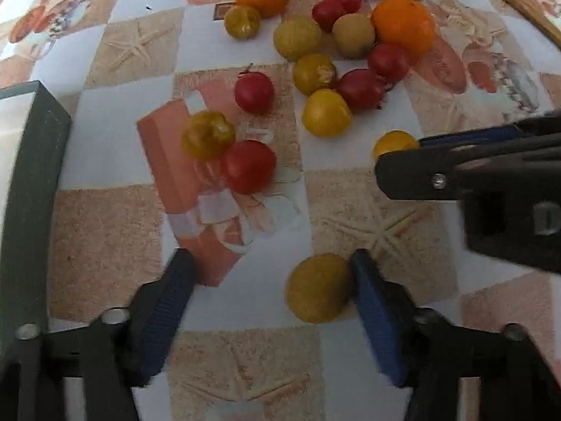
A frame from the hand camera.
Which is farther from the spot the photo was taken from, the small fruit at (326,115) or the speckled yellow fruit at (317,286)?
The small fruit is deeper.
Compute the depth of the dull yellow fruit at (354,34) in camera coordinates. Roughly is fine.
154 millimetres.
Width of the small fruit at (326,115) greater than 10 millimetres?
Yes.
